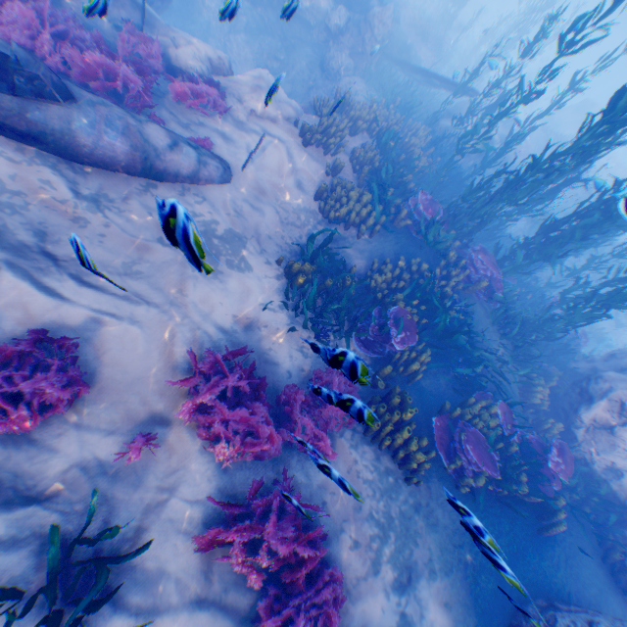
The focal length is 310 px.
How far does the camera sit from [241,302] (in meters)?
6.12

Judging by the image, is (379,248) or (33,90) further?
(379,248)

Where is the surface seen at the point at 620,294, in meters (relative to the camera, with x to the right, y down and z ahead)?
(7.19, -0.45, 7.34)

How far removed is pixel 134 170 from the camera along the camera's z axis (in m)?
5.92

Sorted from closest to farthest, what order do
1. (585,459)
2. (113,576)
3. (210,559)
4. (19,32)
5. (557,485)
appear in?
(113,576), (210,559), (19,32), (557,485), (585,459)

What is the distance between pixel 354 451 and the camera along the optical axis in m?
5.72

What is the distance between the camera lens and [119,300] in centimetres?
495

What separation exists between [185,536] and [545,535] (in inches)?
264

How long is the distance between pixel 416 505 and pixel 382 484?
69 cm

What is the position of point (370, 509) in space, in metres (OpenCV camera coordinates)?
(0.94, 3.22, 5.14)

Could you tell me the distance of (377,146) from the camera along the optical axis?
10391 millimetres

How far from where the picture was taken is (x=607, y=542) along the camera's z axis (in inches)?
265

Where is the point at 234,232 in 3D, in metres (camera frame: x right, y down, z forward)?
(-1.70, -1.74, 6.75)

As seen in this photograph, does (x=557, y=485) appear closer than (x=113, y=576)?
No

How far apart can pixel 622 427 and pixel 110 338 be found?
1124 centimetres

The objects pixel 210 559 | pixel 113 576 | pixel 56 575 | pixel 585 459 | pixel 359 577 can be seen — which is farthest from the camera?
pixel 585 459

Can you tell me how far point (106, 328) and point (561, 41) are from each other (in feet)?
38.7

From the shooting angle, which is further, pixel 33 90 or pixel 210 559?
pixel 33 90

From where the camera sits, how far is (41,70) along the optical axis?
14.9ft

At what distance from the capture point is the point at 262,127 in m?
8.45

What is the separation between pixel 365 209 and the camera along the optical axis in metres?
8.25

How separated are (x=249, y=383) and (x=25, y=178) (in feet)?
15.5

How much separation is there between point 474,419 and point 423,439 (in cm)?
140
